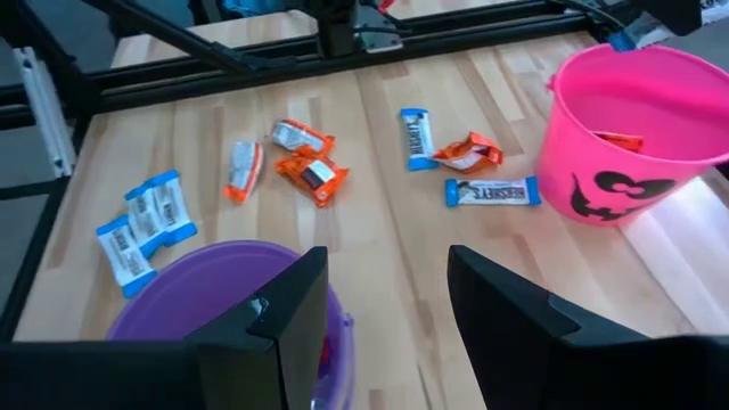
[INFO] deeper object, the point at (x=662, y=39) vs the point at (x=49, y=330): the point at (x=49, y=330)
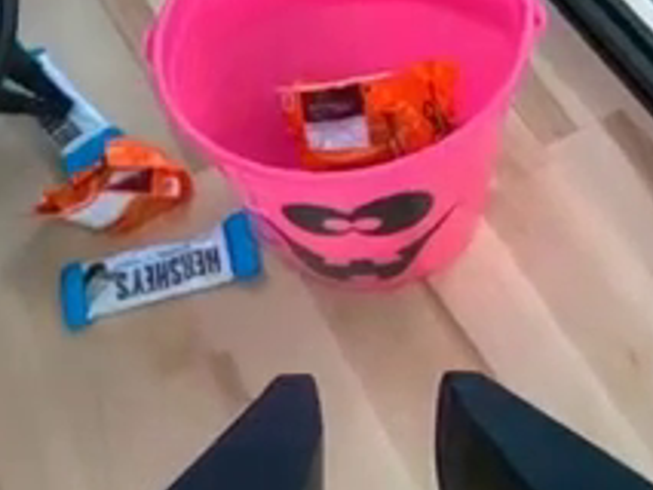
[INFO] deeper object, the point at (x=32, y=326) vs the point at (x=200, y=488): the point at (x=32, y=326)
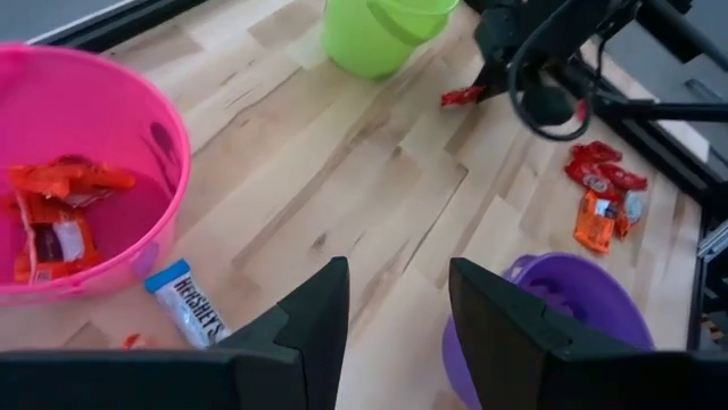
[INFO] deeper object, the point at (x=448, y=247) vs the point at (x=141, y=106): the point at (x=448, y=247)
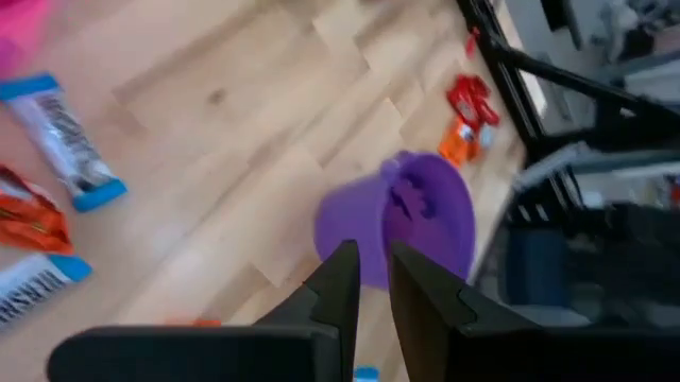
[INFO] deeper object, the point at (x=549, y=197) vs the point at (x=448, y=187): the point at (x=549, y=197)
